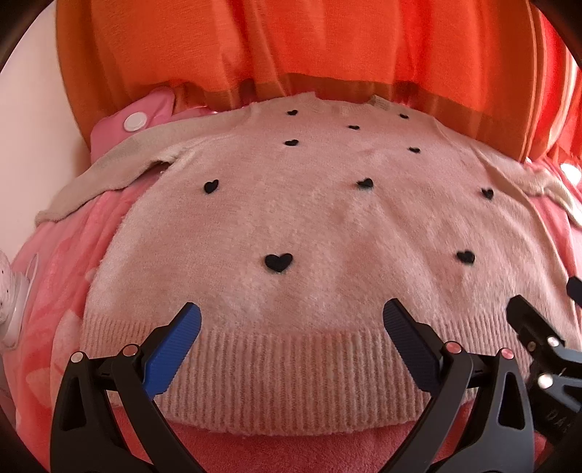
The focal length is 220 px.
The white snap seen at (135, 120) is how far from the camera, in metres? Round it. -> 0.30 metres
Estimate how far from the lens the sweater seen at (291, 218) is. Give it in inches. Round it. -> 7 inches
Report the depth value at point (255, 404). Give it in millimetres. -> 88 millimetres
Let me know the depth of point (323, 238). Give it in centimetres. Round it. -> 16 centimetres
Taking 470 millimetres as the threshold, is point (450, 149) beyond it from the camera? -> No
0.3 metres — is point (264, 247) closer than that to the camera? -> Yes
